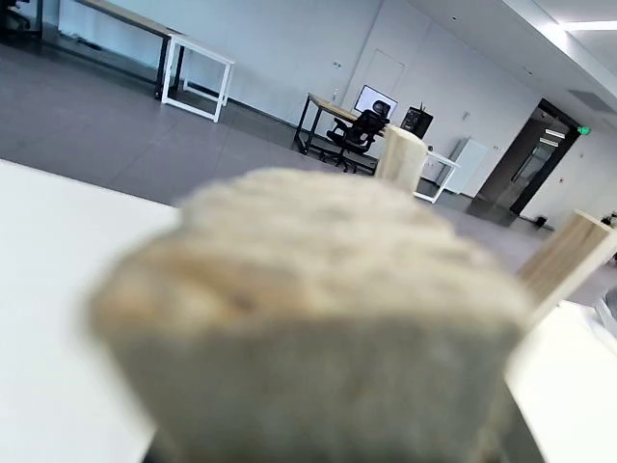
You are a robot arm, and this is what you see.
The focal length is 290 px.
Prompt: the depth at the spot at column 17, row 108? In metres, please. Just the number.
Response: 1.864

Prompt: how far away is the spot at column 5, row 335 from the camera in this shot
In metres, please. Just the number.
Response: 0.220

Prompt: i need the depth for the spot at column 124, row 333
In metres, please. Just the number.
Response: 0.051

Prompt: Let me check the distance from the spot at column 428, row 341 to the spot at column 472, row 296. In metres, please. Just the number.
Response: 0.012

